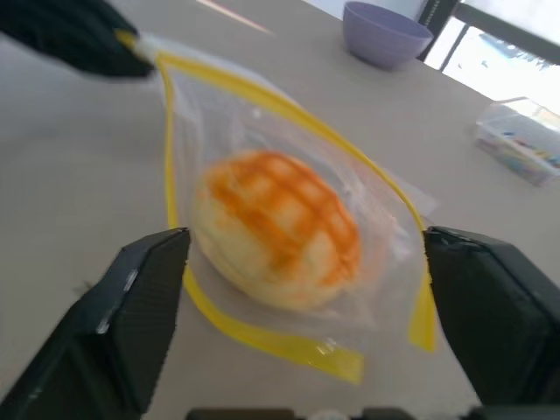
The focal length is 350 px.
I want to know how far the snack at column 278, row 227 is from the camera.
144 mm
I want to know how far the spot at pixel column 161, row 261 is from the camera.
80 mm
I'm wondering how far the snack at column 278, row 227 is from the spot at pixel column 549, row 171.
351 mm
